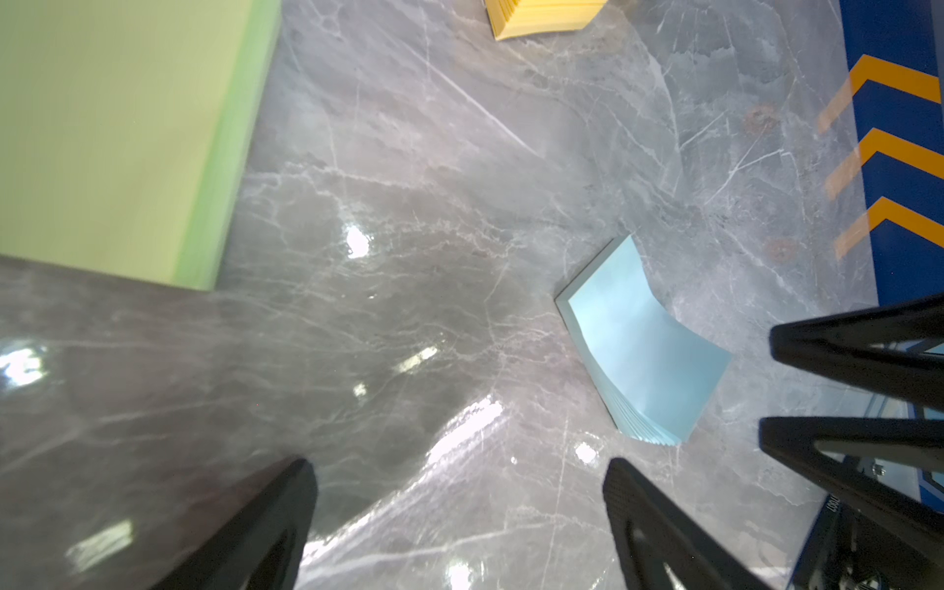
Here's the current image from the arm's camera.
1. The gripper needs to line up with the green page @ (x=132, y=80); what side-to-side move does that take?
Best guess: 6.6 cm left.
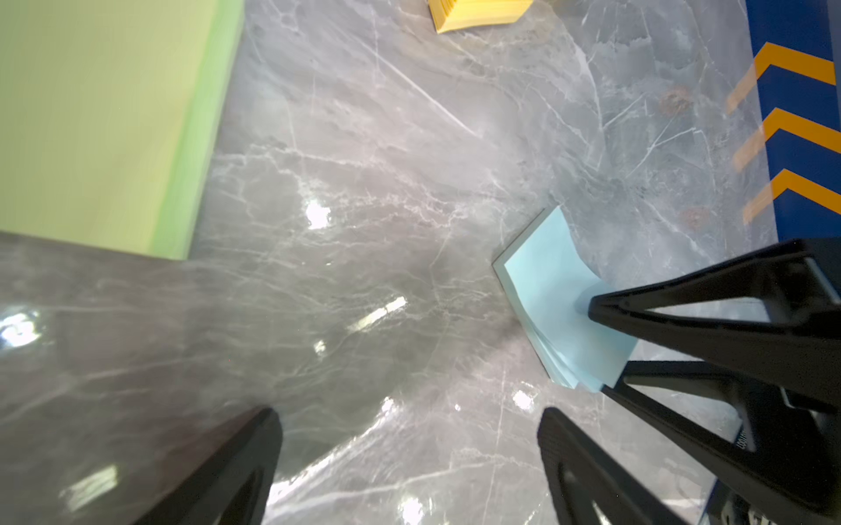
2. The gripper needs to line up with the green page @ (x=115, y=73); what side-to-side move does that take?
Best guess: 6.6 cm left.
